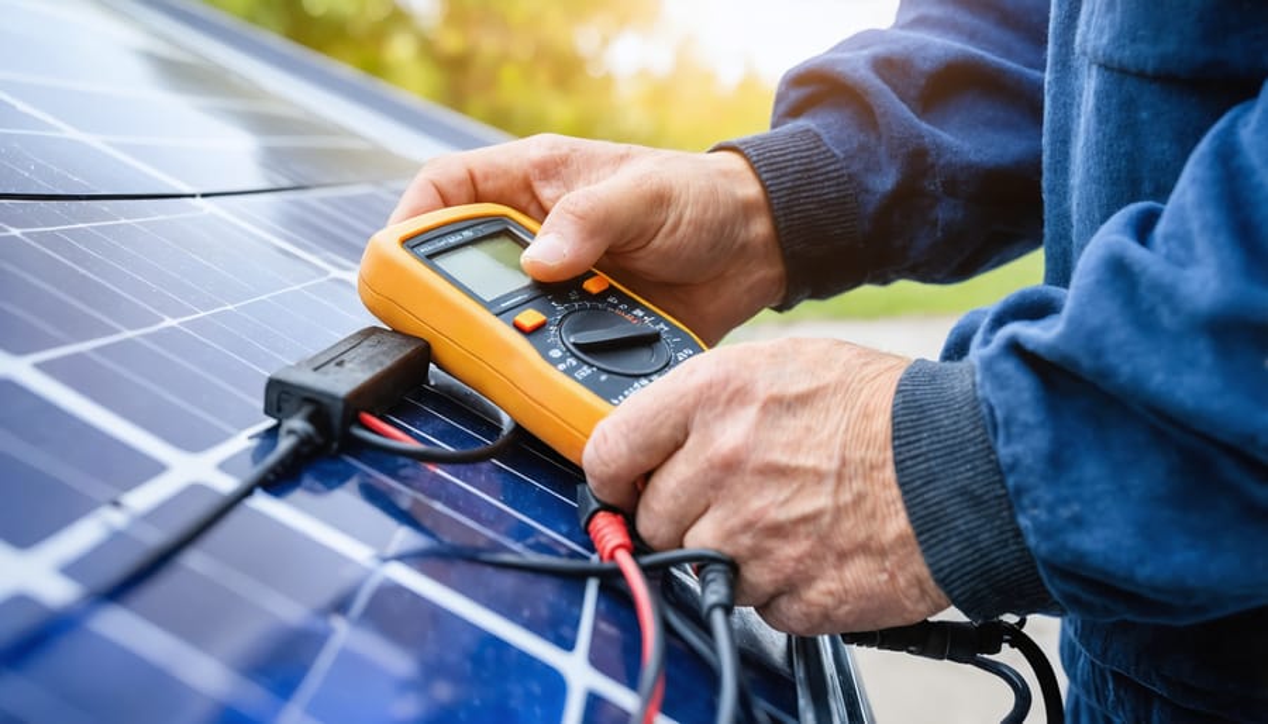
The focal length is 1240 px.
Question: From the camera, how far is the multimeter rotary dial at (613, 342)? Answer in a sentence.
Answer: The distance from the camera to the multimeter rotary dial at (613, 342) is 56.5 cm.

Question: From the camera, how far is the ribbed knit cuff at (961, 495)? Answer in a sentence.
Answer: The distance from the camera to the ribbed knit cuff at (961, 495) is 47.8 cm.

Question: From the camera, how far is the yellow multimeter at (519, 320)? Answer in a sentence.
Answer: The distance from the camera to the yellow multimeter at (519, 320) is 55.0 cm.

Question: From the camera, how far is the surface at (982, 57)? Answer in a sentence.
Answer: The distance from the camera to the surface at (982, 57) is 77.1 cm.

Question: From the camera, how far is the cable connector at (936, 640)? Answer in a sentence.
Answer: The distance from the camera to the cable connector at (936, 640) is 53.1 cm.

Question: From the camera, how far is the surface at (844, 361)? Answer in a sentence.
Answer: The distance from the camera to the surface at (844, 361) is 52.9 cm.

